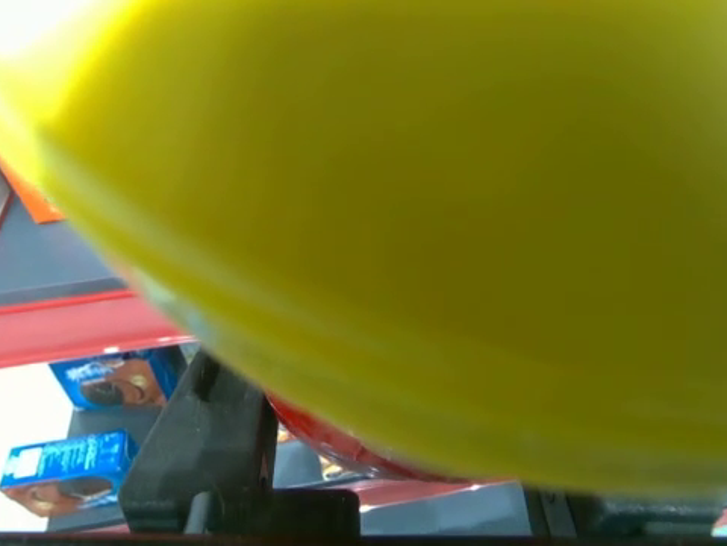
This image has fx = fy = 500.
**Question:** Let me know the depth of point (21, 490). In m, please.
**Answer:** The camera is 0.524 m from point (21, 490).

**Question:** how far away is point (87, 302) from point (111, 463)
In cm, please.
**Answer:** It comes to 34.1 cm.

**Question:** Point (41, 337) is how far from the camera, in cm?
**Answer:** Estimated at 27.9 cm.

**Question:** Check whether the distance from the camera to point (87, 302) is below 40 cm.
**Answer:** yes

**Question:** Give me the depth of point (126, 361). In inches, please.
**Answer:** It's 22.7 in away.

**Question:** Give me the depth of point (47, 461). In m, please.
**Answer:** That's 0.530 m.

